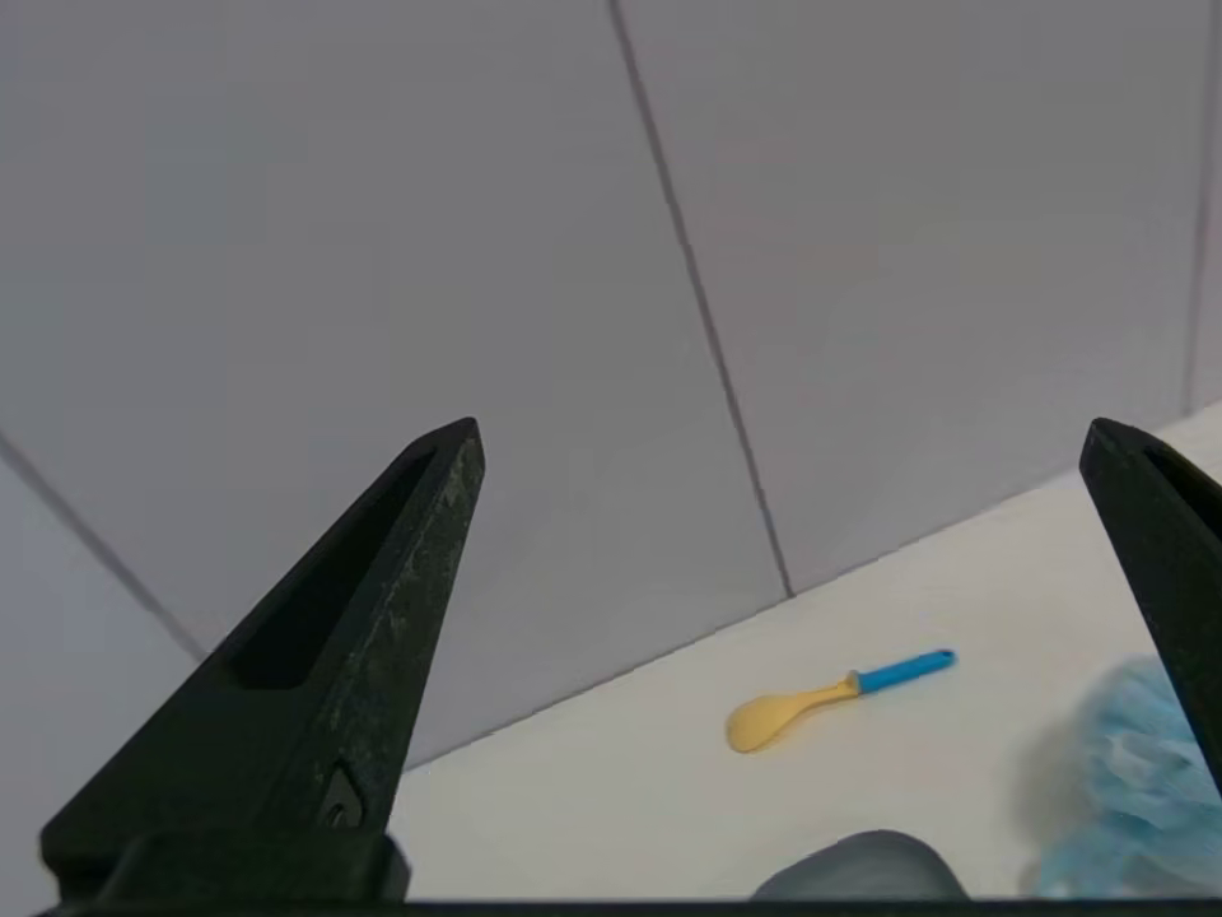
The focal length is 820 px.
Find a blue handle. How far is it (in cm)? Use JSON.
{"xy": [927, 664], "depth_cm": 60.2}
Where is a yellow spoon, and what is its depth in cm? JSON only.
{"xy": [758, 721], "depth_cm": 60.2}
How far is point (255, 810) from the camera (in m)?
0.06
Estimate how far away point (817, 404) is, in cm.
60.7
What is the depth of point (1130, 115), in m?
0.57
